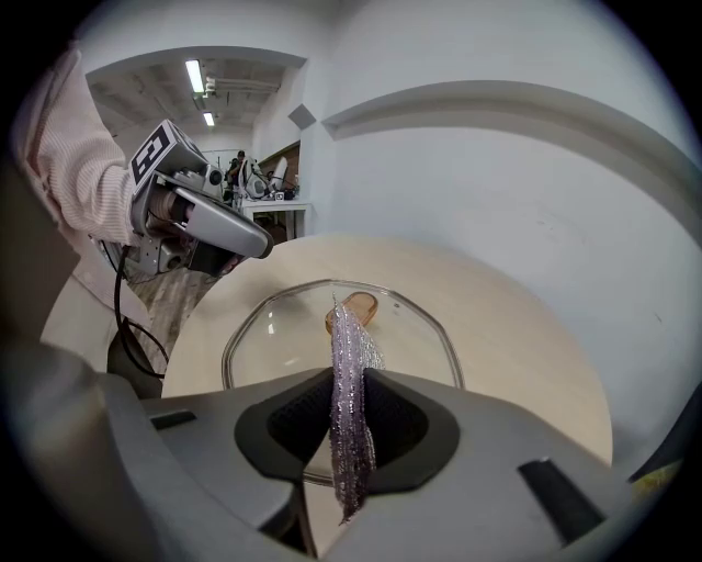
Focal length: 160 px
dist the cloth seen at (348, 335) to the spot at (375, 180) ... 46 inches.
distance the spot at (425, 194) to the spot at (415, 261) ... 20 inches.
the spot at (221, 350) vs the cloth seen at (348, 335) closest ... The cloth seen at (348, 335).
